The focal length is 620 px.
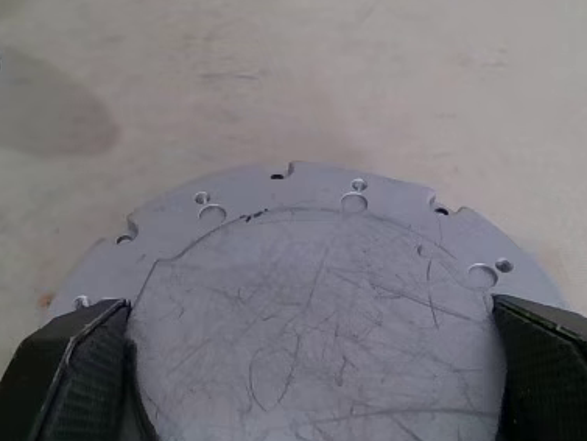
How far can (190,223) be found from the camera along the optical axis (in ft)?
0.374

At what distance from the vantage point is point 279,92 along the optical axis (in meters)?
0.177

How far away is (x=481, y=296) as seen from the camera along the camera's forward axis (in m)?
0.102

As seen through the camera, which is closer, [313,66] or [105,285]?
[105,285]

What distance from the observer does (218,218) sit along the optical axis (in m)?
0.115

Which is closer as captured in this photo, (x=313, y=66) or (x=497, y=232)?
(x=497, y=232)

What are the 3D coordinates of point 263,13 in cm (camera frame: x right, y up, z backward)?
(-1.0, 6.5, -19.8)

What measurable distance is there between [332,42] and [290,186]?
85 mm

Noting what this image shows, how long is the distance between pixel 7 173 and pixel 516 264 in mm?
121

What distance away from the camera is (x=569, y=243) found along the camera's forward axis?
0.486 feet

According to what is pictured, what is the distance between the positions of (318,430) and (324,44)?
5.25 inches

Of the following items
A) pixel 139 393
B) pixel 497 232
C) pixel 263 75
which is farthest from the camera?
pixel 263 75

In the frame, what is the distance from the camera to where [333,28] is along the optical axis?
7.64 inches

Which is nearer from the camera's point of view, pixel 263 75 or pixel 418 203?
pixel 418 203

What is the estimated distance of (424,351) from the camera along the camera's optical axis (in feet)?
0.312

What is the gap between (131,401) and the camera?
0.300 feet

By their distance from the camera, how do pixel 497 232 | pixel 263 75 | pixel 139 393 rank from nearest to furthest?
pixel 139 393, pixel 497 232, pixel 263 75

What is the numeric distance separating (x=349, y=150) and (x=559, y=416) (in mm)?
100

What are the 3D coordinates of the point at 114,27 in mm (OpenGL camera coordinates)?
(-56, 61, -193)

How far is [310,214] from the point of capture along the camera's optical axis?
113mm

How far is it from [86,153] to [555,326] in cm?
12.2

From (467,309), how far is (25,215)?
10.4cm

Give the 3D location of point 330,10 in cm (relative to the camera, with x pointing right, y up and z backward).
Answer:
(1.2, 6.6, -20.0)
